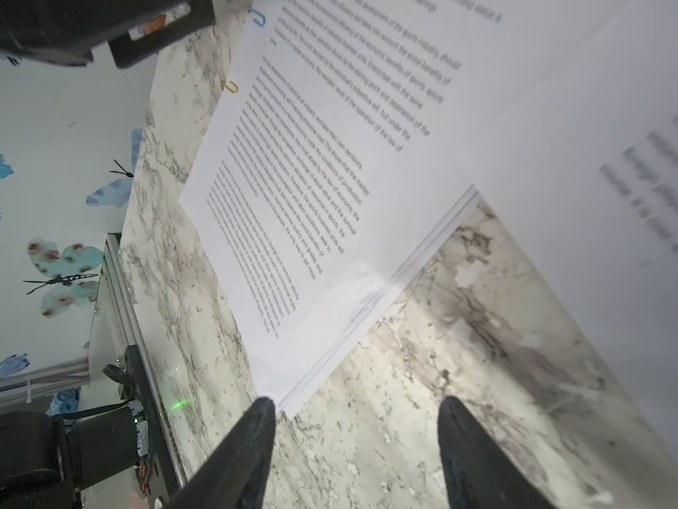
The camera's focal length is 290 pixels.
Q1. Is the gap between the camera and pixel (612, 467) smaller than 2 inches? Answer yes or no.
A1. no

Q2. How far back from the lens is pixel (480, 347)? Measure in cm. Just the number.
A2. 11.2

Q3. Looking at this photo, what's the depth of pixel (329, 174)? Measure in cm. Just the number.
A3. 16.2

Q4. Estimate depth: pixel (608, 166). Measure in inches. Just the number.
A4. 3.4

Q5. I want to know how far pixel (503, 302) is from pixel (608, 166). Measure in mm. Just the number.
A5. 52

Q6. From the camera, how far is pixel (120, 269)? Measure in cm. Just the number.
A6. 45.7

